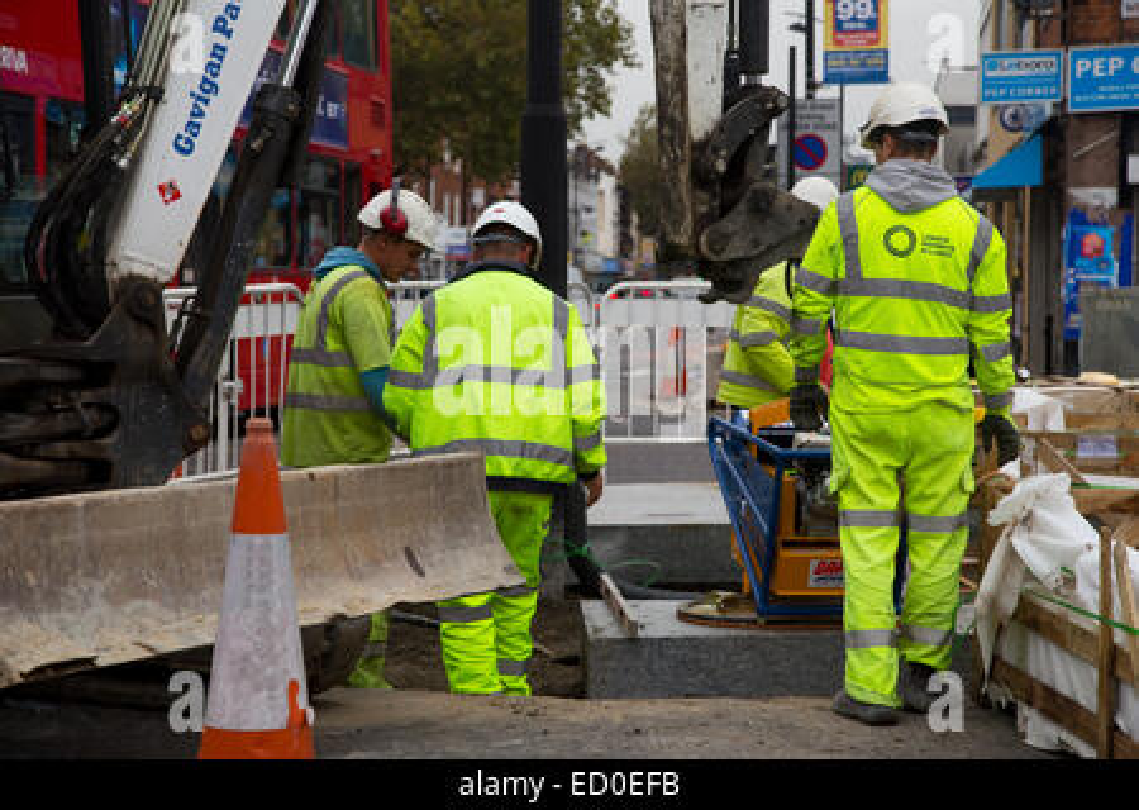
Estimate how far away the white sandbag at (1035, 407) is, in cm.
1416.8
